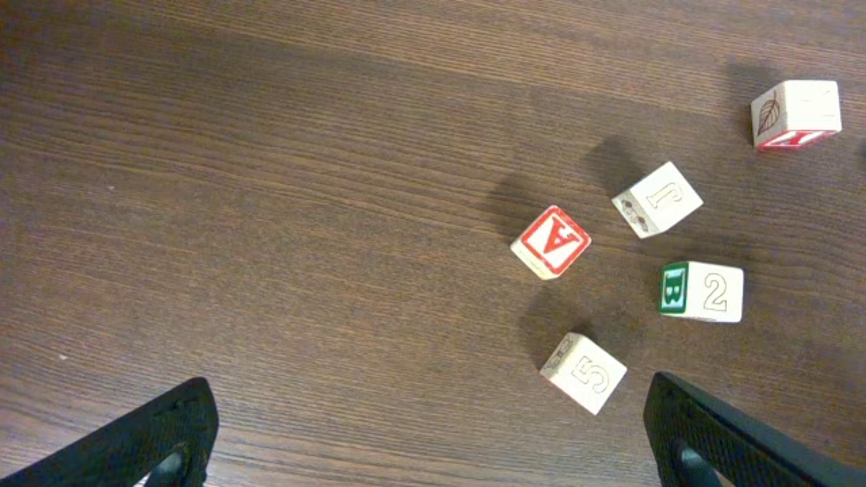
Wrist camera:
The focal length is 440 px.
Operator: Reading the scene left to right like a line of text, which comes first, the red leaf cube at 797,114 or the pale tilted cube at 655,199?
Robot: the pale tilted cube
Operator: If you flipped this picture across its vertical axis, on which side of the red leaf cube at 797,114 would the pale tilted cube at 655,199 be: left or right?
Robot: right
